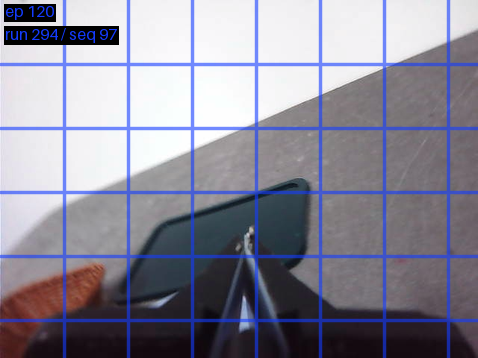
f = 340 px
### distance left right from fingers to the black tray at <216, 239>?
3.7 cm to the left

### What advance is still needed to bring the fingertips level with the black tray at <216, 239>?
27.6 cm

